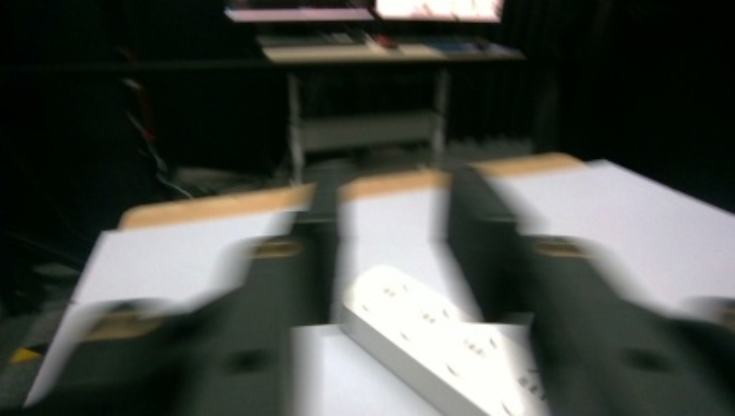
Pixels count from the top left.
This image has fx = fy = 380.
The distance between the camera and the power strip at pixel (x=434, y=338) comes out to 28.5 centimeters.
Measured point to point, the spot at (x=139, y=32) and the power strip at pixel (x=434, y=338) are 218.4 centimeters apart.
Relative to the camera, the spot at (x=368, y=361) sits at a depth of 30.1 centimeters.
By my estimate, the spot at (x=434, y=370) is 25.9 centimeters from the camera.
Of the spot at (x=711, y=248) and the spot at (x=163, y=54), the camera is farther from the spot at (x=163, y=54).
